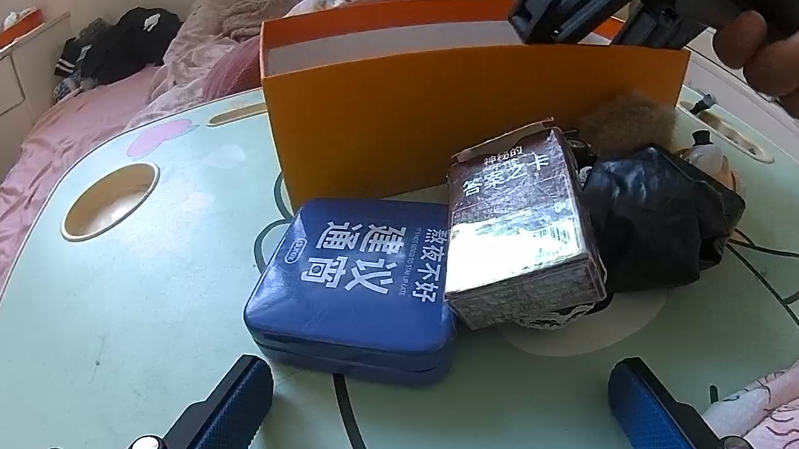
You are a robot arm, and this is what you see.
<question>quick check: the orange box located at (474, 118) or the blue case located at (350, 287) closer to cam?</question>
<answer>blue case</answer>
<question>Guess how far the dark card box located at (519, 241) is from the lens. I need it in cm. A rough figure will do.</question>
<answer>11</answer>
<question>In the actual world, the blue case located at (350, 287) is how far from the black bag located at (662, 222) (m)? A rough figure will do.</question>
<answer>0.10</answer>
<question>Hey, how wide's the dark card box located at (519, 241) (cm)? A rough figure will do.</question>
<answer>4</answer>
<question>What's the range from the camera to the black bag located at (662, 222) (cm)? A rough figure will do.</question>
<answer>12</answer>
